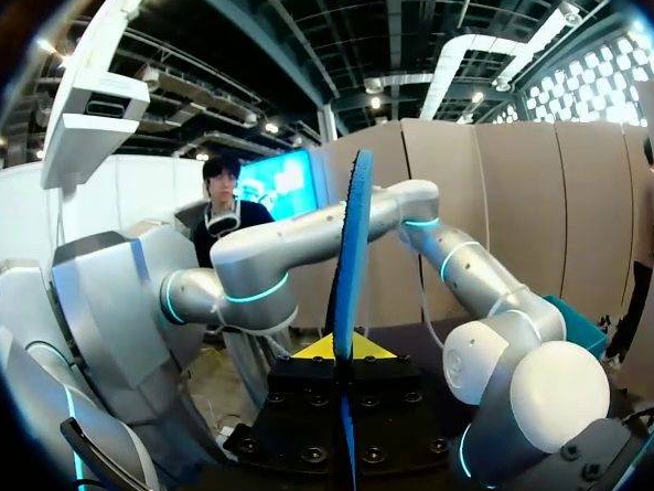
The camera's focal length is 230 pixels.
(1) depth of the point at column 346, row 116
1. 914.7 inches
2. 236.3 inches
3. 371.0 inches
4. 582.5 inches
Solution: 2. 236.3 inches
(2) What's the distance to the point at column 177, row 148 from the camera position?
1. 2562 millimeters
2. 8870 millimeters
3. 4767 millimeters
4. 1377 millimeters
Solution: 3. 4767 millimeters
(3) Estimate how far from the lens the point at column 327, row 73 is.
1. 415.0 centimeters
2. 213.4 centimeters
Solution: 1. 415.0 centimeters
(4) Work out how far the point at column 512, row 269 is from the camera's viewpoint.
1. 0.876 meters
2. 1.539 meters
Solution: 2. 1.539 meters
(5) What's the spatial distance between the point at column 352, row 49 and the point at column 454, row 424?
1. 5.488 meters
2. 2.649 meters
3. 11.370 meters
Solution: 1. 5.488 meters
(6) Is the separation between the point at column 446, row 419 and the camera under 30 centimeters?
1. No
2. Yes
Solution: 1. No
